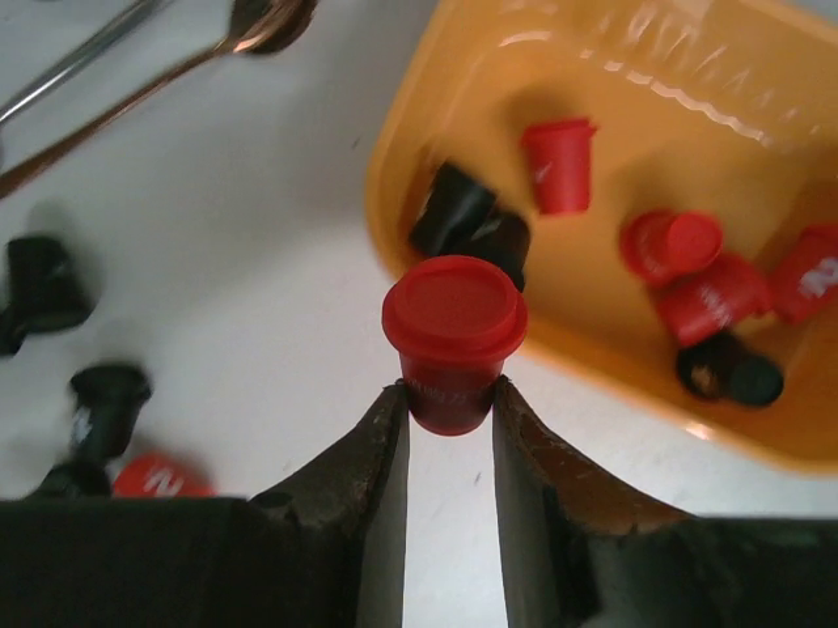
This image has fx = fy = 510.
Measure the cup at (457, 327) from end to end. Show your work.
Actual span ~ 4.5 cm
Opposite edges: (434, 258), (487, 414)
Span in the image = sqrt((487 - 434)**2 + (414 - 258)**2) = 165 px
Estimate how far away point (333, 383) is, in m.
0.269
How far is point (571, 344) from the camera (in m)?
0.257
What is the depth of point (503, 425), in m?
0.117
